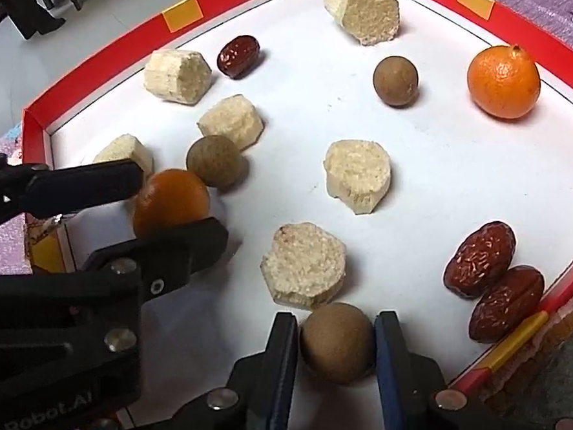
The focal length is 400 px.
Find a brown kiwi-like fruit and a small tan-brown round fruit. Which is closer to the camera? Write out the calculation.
Brown kiwi-like fruit: pixel (216, 162), depth: about 15.2 cm
Small tan-brown round fruit: pixel (338, 349), depth: about 11.0 cm
Depths: 11.0 < 15.2
Closer to the camera: small tan-brown round fruit
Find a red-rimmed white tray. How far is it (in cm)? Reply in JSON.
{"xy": [564, 174], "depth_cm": 15.4}
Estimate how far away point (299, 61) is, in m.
0.205
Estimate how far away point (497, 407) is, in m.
0.111
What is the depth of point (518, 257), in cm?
13.9
